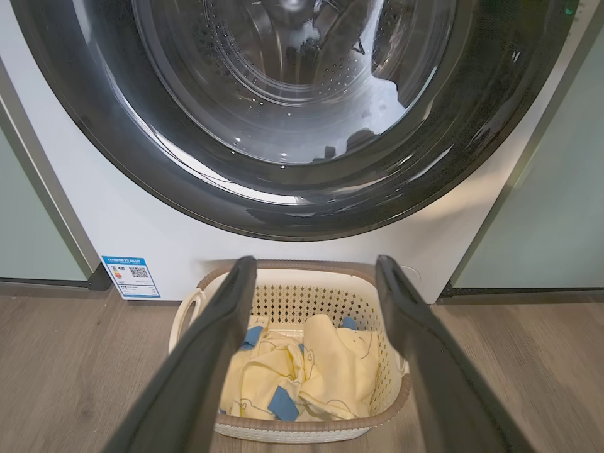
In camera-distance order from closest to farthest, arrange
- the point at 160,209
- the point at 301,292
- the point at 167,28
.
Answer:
1. the point at 167,28
2. the point at 160,209
3. the point at 301,292

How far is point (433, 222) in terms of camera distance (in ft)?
1.473

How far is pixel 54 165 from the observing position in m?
0.388

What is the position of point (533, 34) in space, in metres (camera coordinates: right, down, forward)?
(0.202, -0.168, 0.247)

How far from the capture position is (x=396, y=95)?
0.327m

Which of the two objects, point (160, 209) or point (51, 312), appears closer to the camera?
point (160, 209)

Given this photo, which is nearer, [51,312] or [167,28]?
[167,28]

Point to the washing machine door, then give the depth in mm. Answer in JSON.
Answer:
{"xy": [306, 208], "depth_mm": 385}

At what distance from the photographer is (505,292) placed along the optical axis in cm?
60.3

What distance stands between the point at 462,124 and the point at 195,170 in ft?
0.972

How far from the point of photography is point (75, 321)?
0.592 m

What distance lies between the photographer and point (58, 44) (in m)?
0.263

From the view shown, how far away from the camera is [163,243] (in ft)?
1.576

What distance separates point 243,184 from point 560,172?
419 mm

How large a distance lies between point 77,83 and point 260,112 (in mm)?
178

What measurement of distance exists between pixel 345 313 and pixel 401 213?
0.805ft

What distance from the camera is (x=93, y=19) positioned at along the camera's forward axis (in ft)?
0.907

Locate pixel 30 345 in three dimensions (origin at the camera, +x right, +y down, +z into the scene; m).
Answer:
(-0.482, 0.212, 0.554)
